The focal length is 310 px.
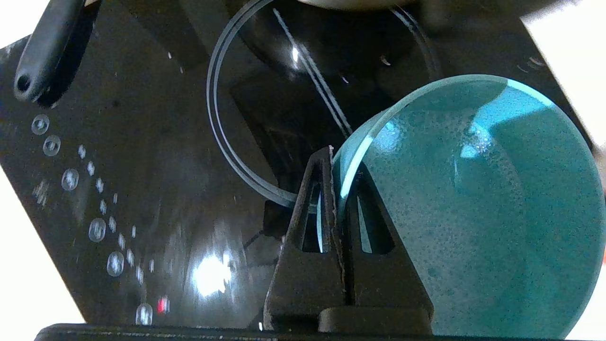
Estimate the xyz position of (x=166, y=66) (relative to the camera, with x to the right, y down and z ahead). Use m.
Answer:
(-0.118, -0.092, 0.267)

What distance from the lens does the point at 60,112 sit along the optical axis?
255 millimetres

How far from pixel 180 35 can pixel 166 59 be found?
0.025m

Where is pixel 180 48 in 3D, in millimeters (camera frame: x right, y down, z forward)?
(-107, -108, 269)

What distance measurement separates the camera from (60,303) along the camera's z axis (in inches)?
8.96

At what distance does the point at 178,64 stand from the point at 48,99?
0.111 m

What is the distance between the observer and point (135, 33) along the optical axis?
0.888ft

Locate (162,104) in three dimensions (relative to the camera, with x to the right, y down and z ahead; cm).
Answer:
(-12.0, -5.8, 26.2)

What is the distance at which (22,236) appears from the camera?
235mm

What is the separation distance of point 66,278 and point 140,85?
163mm

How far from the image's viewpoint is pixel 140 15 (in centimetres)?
27.3

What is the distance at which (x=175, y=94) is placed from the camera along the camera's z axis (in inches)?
10.38

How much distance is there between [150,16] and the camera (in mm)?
274

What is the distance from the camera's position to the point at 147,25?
273 mm

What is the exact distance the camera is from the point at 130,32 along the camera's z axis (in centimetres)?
27.1
